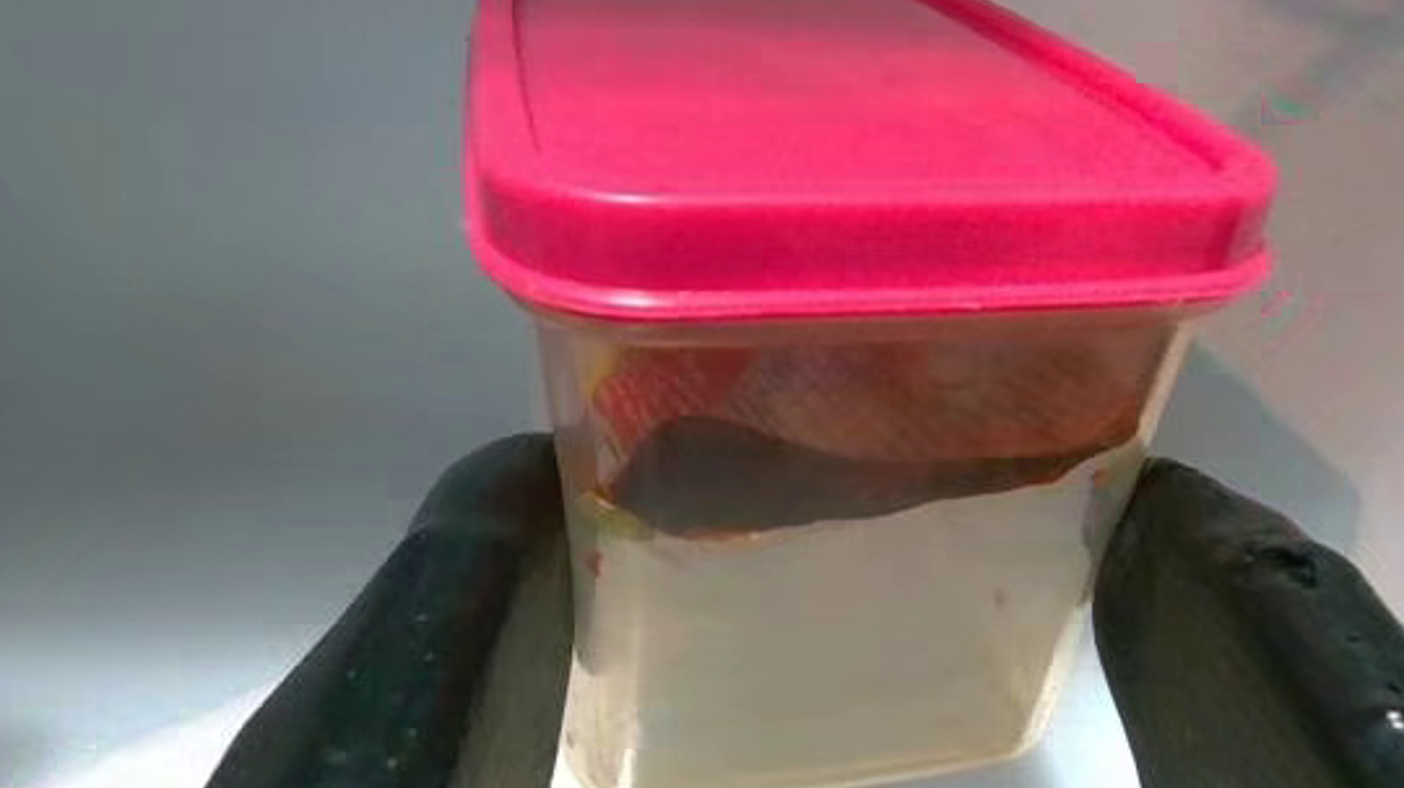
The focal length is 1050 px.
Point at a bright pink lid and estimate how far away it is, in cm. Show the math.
Location: (713, 136)
Edges: (466, 128), (1266, 159)
Apparent size = sqrt((1266 - 466)^2 + (159 - 128)^2) = 801 px
Physical size ≈ 6.2 cm
Depth = focal length * physical size / apparent size = 1050 * 6.2 / 801 = 8.1 cm
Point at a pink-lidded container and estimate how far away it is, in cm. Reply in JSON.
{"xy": [861, 258], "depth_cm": 6.9}
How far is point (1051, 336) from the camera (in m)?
0.076
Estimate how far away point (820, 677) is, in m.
0.100
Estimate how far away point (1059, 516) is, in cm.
9.1
